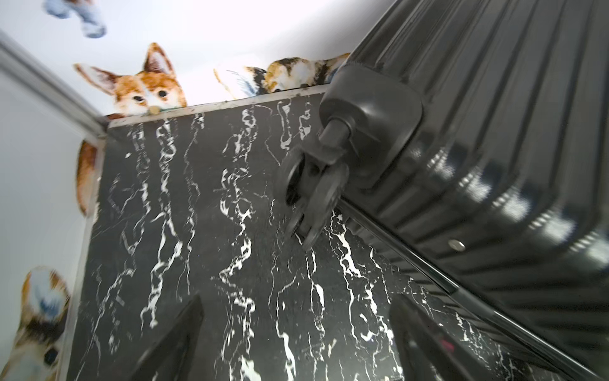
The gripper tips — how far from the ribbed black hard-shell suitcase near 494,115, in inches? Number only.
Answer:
6.3
